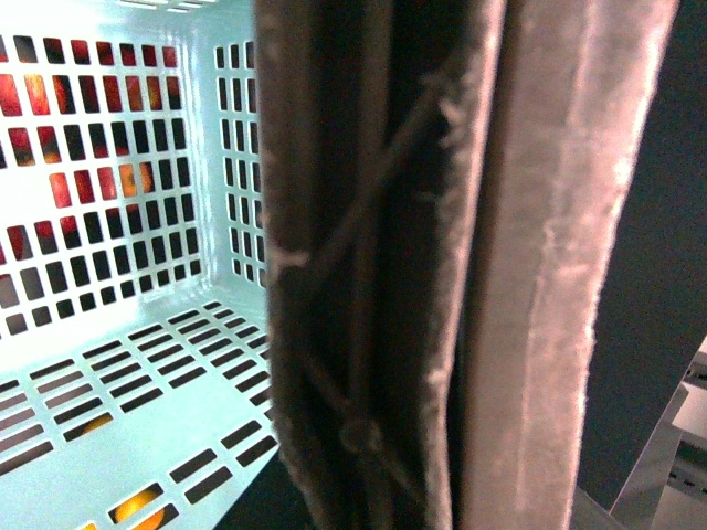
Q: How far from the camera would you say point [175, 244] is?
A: 33.8 cm
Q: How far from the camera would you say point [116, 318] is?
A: 32.0 cm
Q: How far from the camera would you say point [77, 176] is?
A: 27.5 cm
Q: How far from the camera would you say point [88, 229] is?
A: 28.9 cm
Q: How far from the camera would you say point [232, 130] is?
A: 30.6 cm
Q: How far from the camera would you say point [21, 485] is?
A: 21.0 cm
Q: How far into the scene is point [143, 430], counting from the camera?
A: 24.1 cm
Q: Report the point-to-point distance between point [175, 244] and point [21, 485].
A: 17.9 cm
